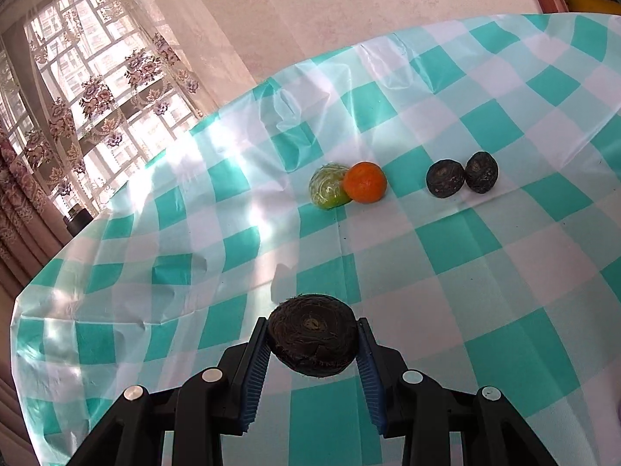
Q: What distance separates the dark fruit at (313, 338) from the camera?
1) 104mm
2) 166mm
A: 1
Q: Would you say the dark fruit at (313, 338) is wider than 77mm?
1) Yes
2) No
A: 2
